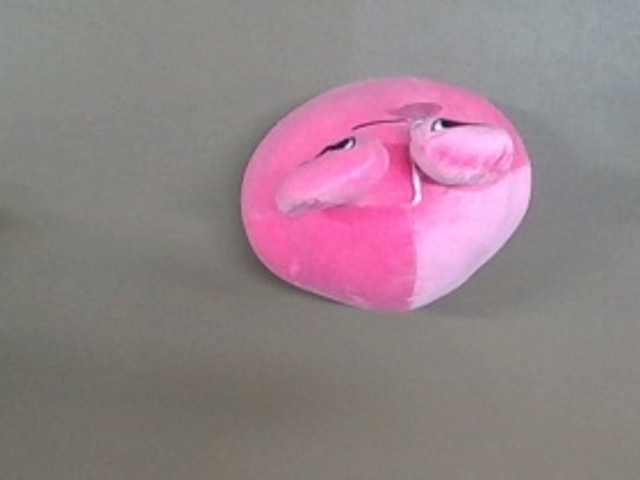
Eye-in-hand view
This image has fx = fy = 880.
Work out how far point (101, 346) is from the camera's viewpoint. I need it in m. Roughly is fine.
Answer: 0.70 m
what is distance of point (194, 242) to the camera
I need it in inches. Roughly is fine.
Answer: 27 in
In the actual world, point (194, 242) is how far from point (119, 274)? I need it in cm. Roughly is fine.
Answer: 6 cm
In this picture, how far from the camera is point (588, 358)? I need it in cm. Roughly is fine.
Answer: 65 cm
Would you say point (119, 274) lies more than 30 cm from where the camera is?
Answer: yes
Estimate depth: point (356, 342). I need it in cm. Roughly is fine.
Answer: 67 cm
